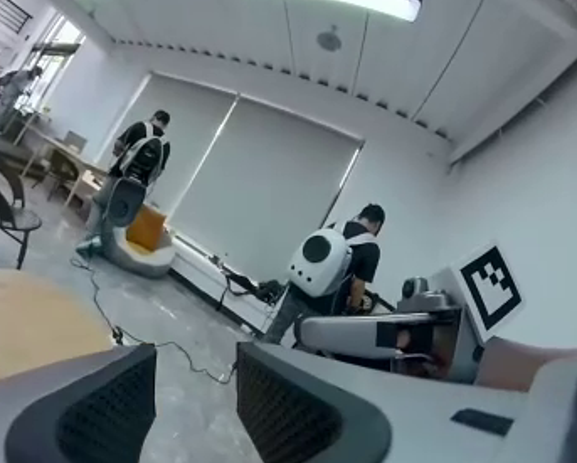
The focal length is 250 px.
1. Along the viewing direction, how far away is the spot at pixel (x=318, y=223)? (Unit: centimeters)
294.0 cm
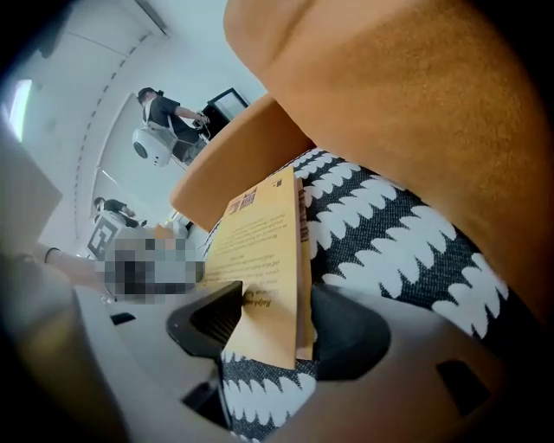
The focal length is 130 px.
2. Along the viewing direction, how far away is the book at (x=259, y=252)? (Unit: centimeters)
11.9 cm
